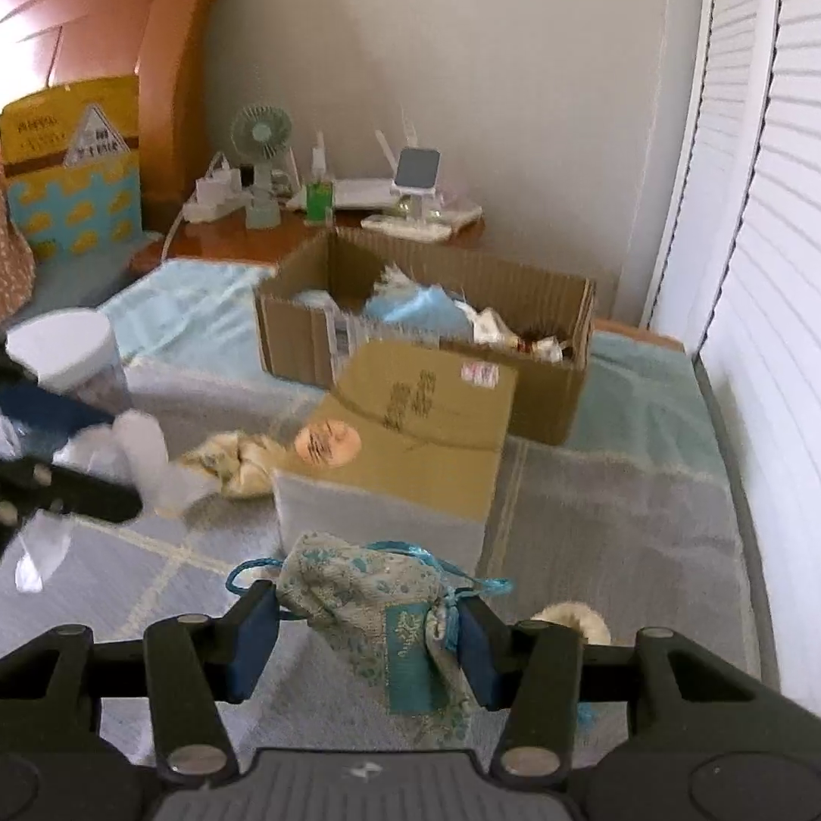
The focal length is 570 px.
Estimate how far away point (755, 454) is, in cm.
33.1
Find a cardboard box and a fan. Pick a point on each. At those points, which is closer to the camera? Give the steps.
Cardboard box: at (399, 454), depth: about 25.2 cm
Fan: at (260, 133), depth: about 77.6 cm
Compare the depths: 25.2 < 77.6
Closer: cardboard box
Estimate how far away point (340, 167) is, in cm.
98.2
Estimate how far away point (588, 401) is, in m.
0.391
